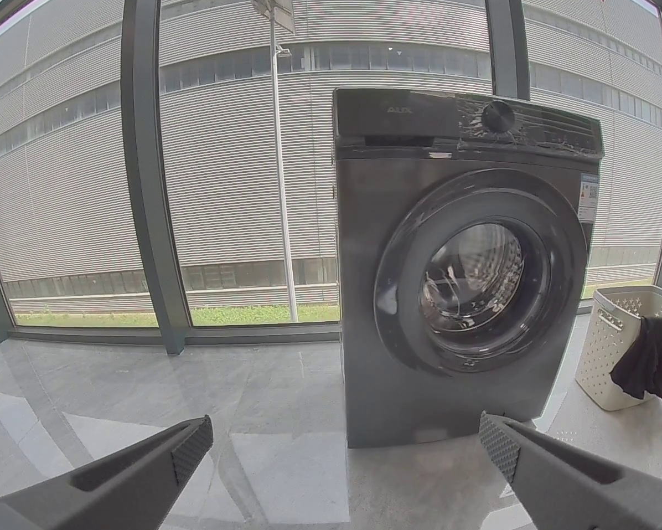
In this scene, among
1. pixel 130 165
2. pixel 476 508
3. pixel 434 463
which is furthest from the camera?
pixel 130 165

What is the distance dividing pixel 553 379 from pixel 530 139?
61.6 centimetres

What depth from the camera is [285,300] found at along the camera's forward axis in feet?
4.095

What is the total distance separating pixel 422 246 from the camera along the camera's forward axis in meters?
0.474

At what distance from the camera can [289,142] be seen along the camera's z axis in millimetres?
1056

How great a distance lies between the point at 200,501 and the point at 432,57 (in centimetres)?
160.3

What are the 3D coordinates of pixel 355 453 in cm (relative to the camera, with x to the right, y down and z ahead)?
(6.2, 49.1, 66.2)

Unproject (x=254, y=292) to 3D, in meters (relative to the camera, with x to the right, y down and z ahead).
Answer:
(-0.337, 0.121, 1.236)

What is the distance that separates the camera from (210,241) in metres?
1.166

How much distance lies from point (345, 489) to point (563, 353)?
0.644 meters

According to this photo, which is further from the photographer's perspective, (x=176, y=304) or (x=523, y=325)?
(x=176, y=304)

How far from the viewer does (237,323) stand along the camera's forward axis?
1279 millimetres

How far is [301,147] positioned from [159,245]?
2.242 feet

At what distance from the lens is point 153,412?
80.3 cm

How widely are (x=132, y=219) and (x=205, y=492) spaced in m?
1.120

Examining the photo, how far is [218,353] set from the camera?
1.164m

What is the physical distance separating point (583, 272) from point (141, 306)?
5.435 ft

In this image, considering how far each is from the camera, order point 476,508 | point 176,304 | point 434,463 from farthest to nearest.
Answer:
point 176,304 → point 434,463 → point 476,508

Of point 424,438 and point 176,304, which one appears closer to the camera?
point 424,438

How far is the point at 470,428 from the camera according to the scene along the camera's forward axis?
0.646 m

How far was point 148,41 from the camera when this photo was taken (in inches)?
33.50

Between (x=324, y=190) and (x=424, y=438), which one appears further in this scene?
(x=324, y=190)

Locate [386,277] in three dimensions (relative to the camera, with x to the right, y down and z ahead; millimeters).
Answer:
(94, 22, 485)
